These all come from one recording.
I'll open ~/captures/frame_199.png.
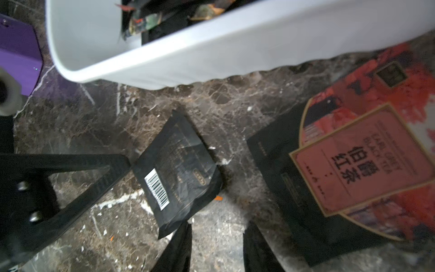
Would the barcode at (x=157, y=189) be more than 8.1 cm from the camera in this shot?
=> Yes.
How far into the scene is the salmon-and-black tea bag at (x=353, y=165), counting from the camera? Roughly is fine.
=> 8 cm.
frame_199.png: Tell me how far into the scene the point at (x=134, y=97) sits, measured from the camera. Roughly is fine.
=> 17 cm.
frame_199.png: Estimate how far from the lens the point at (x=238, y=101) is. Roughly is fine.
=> 11 cm.
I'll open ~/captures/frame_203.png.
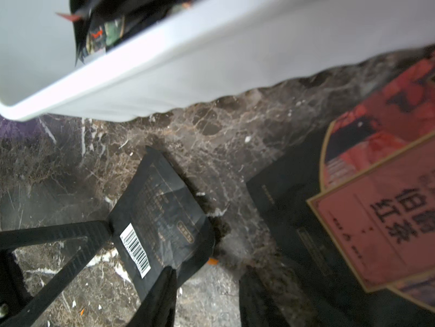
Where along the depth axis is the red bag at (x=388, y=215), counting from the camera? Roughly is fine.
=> 7 cm.
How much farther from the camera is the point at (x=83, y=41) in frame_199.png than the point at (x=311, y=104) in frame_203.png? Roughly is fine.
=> 3 cm.
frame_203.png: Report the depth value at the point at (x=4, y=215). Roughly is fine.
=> 25 cm.
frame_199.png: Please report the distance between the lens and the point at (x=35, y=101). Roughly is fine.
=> 30 cm.
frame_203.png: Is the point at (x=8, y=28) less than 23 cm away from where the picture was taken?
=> Yes.
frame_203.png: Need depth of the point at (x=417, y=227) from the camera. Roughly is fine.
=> 7 cm.
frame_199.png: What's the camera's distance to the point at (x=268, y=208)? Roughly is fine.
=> 11 cm.
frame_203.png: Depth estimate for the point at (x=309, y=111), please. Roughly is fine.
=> 9 cm.
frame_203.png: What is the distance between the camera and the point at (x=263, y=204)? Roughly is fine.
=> 9 cm.
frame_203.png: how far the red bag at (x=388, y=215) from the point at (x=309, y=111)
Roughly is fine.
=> 5 cm.
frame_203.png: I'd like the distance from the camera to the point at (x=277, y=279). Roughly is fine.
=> 9 cm.
